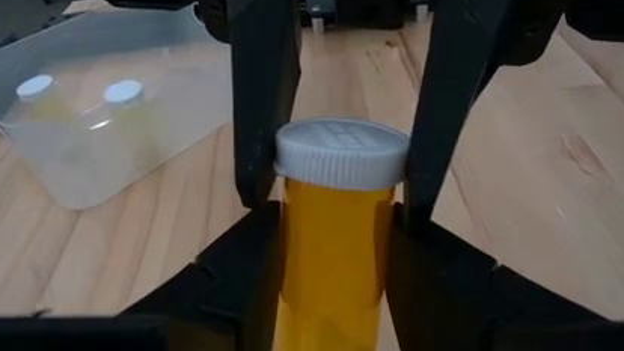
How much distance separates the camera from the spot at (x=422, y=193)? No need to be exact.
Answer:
~4 in
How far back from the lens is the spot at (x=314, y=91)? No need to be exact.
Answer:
~16 in
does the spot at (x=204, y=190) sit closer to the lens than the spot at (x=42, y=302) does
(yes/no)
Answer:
no
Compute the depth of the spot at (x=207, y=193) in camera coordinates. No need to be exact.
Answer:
~13 in
